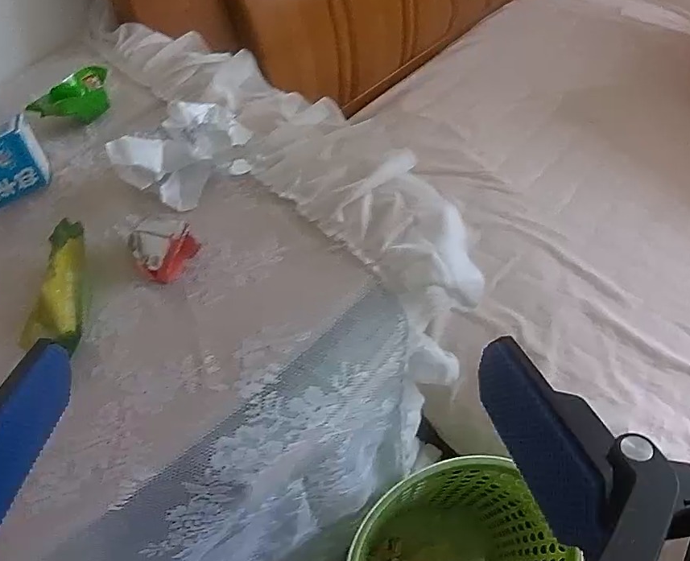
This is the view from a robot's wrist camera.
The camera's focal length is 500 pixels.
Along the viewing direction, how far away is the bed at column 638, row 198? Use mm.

772

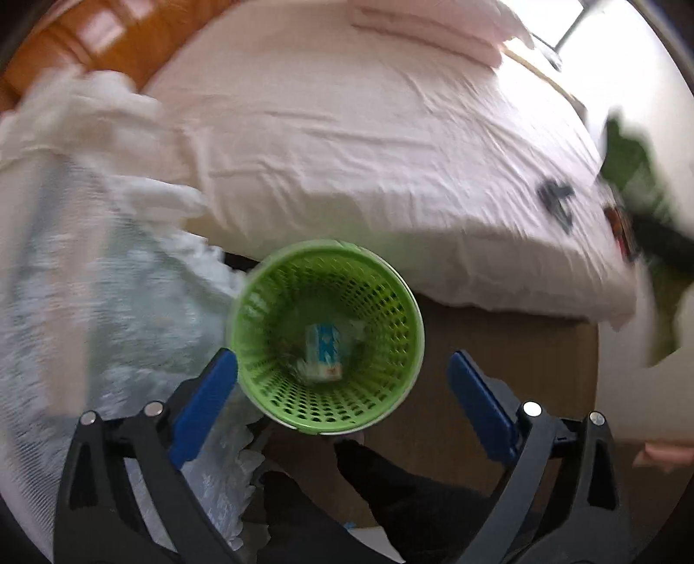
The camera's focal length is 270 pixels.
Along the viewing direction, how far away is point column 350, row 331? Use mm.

555

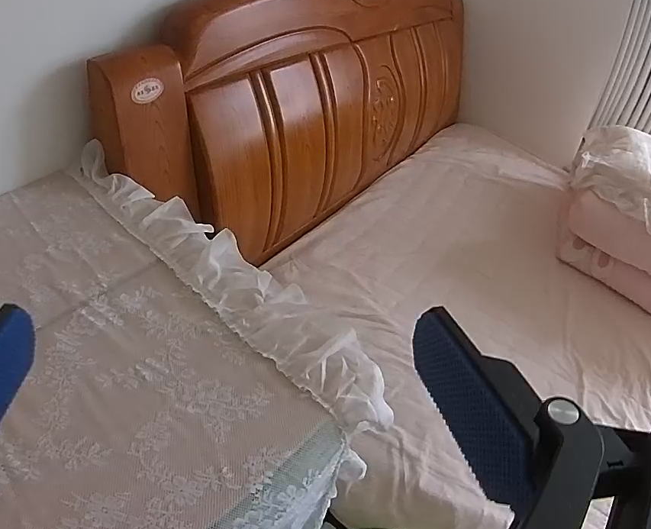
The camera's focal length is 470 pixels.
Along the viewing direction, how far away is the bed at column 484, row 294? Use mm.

1130

